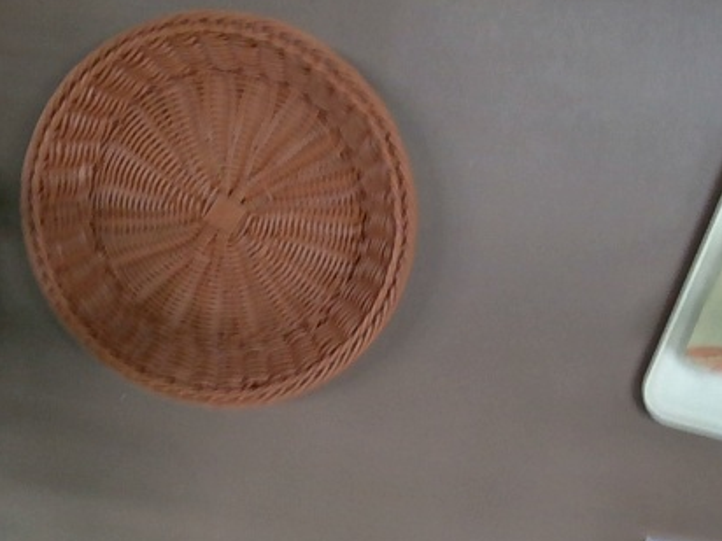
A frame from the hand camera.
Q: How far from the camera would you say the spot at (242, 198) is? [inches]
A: About 21.0in from the camera.
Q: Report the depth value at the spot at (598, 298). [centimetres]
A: It's 57.4cm away.
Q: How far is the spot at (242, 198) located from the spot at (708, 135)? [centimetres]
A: Just about 36.8cm.
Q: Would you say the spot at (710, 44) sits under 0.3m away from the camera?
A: No.
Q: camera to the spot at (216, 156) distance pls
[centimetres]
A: The depth is 52.9cm.
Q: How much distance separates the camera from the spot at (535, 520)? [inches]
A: Depth: 24.3in.
